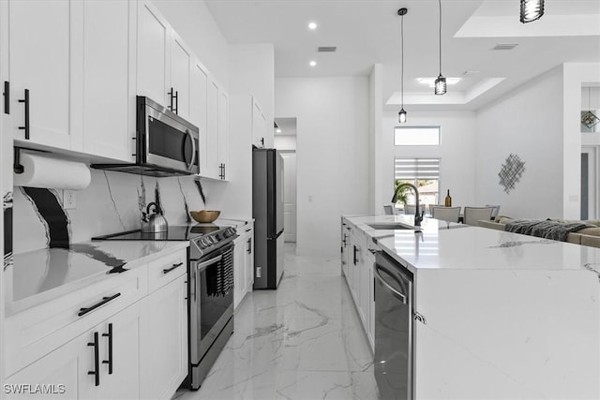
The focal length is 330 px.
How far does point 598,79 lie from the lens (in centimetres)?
576

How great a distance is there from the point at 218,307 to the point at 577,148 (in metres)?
6.61

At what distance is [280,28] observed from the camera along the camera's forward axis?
184 inches

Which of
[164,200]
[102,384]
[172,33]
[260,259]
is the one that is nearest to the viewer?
[102,384]

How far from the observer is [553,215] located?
598 centimetres

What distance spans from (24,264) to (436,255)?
1654mm

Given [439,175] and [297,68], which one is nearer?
[297,68]

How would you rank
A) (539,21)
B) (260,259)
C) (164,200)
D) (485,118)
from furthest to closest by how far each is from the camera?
(485,118), (539,21), (260,259), (164,200)

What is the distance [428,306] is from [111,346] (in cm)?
116

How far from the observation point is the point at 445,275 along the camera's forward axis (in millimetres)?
1210

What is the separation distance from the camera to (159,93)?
2207 millimetres

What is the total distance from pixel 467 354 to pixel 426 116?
8559 millimetres

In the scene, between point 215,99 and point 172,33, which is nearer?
point 172,33

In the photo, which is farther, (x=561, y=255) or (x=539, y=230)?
(x=539, y=230)

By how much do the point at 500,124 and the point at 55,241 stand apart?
869 cm

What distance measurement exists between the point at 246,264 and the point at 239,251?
1.14 ft

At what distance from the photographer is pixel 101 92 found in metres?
1.56

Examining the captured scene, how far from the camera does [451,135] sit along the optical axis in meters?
8.80

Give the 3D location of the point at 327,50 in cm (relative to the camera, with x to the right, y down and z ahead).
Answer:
(45, -243, 531)

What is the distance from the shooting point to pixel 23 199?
1.50 meters

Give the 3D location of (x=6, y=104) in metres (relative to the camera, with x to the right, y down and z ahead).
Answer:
(-0.90, -0.29, 1.00)

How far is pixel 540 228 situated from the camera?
122 inches

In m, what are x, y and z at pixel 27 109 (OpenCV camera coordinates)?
(-0.91, -0.30, 1.10)
